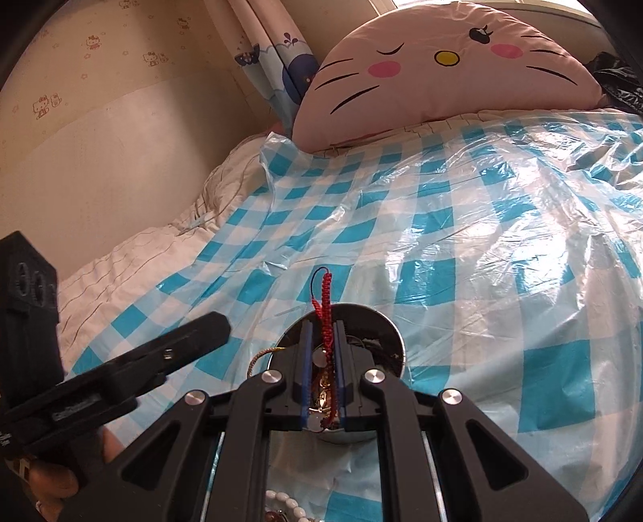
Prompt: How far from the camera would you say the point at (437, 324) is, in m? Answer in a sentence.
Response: The z-distance from the camera to the point at (437, 324) is 0.181 m.

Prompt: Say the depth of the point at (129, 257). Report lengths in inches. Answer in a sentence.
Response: In this image, the depth of the point at (129, 257) is roughly 16.7 in.

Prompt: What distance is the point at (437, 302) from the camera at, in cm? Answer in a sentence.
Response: The estimated depth of the point at (437, 302) from the camera is 19.5 cm.

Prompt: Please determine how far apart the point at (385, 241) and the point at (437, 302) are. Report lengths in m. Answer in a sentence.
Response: The vector from the point at (385, 241) to the point at (437, 302) has a length of 0.117 m.

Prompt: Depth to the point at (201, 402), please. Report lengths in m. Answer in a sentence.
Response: Along the camera's viewing axis, the point at (201, 402) is 0.063 m out.

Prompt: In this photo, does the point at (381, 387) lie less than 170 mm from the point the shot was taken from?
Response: yes

